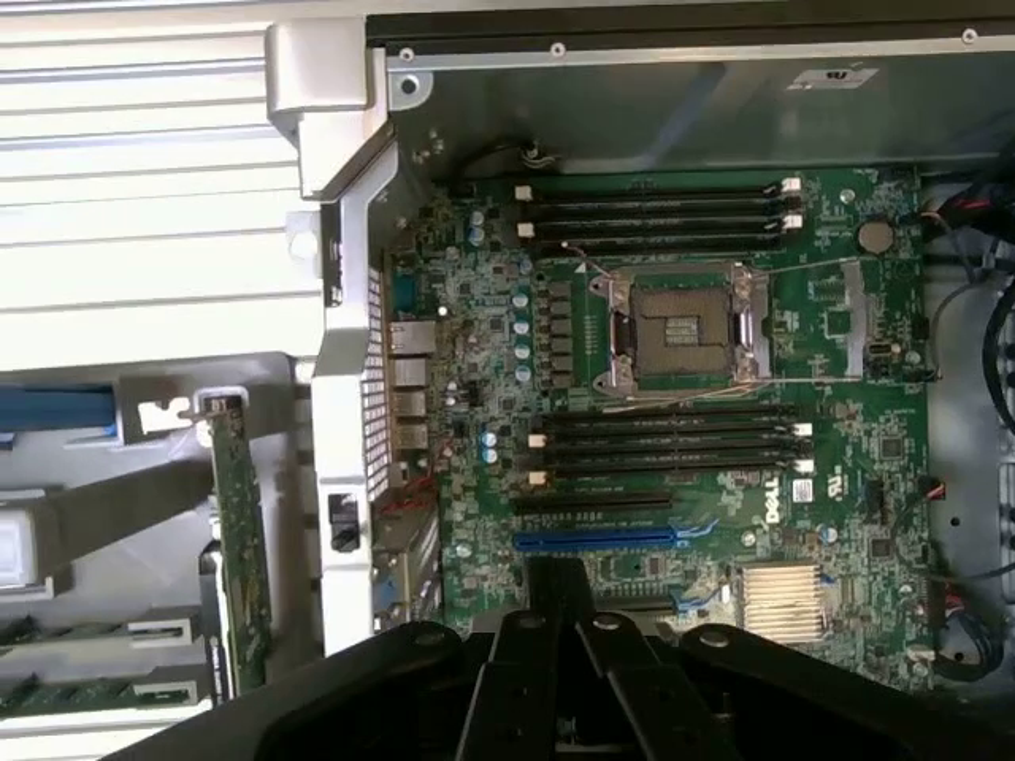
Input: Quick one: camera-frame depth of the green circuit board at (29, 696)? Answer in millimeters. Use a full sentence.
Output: The range from the camera to the green circuit board at (29, 696) is 368 mm.
